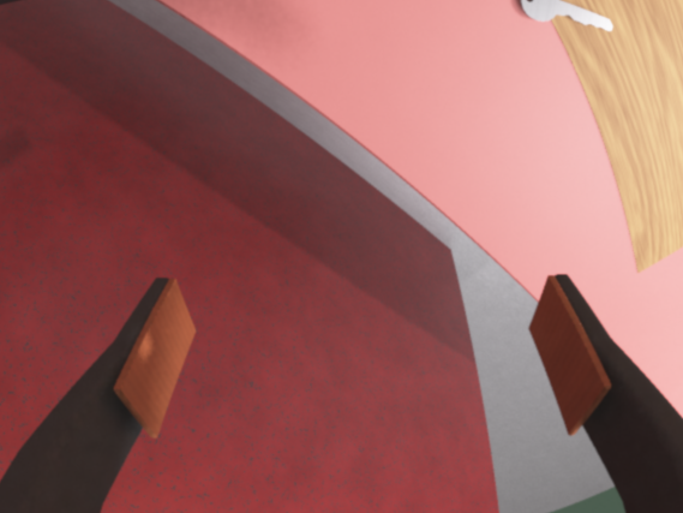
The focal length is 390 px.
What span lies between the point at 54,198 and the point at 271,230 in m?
0.36

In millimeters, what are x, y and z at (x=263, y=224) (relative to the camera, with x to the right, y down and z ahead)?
(-135, -56, 657)

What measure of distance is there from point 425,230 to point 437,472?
2.504 feet

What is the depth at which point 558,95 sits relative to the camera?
169 millimetres

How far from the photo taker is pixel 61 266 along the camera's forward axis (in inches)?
14.14

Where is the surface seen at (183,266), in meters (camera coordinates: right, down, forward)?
(-0.212, 0.012, 0.486)

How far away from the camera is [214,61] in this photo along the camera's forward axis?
0.90m

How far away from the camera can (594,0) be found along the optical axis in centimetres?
13.4

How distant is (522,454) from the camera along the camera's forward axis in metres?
2.19

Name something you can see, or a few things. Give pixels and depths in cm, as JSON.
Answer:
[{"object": "key", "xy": [552, 6], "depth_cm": 13.9}]

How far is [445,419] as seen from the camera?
0.65m

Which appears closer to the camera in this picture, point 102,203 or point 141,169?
point 102,203

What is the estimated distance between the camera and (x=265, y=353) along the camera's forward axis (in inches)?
19.28

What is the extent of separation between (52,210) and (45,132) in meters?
0.16

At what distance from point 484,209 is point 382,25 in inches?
4.69

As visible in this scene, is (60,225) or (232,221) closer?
(60,225)

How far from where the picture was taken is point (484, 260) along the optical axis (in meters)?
1.23

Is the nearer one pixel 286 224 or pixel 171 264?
pixel 171 264
